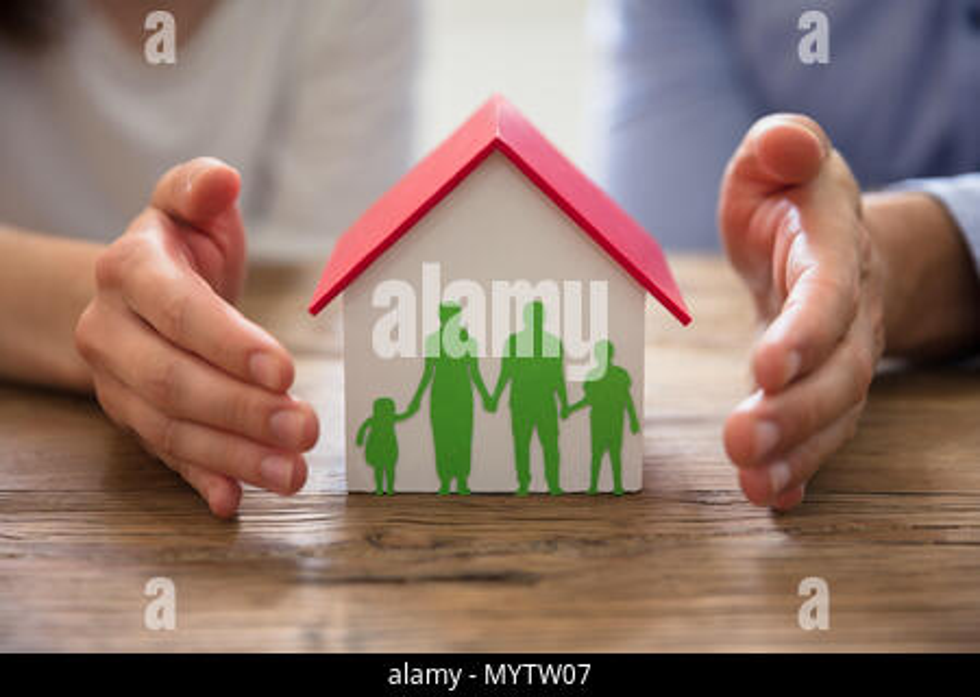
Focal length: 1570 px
The physical width of the model house at (497, 325) comes out to 0.12 meters.
A gripper closing on the paper cutout child figure at (606, 414) needs an opening of about 0.02 meters.
At full length, the green paper cutout family at (525, 406) measures close to 0.08 meters.
The actual length of the paper cutout child figure at (606, 414) is close to 0.05 meters.
